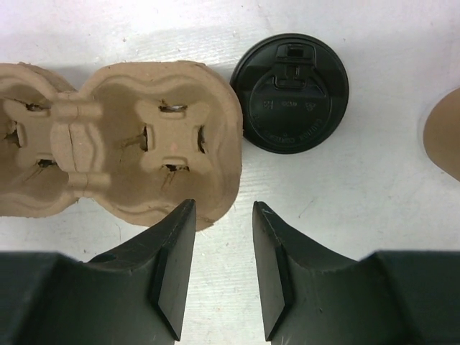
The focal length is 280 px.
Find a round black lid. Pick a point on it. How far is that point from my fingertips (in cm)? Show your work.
Where the fingertips would meet: at (222, 207), depth ≈ 14.9 cm
Round black lid: at (295, 97), depth ≈ 20.5 cm
Ahead = object depth - fingertip depth = 20.5 - 14.9 = 5.6 cm
Right of the fingertips ≈ 5.1 cm
Down from the fingertips ≈ -7.3 cm
Total distance = √(ahead² + right² + down²) = √(5.6² + 5.1² + (-7.3)²) = 10.5 cm
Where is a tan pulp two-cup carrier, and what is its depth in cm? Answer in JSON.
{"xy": [118, 144], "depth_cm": 20.1}
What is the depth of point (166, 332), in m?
0.081
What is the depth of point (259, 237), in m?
0.119
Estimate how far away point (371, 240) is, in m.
0.249
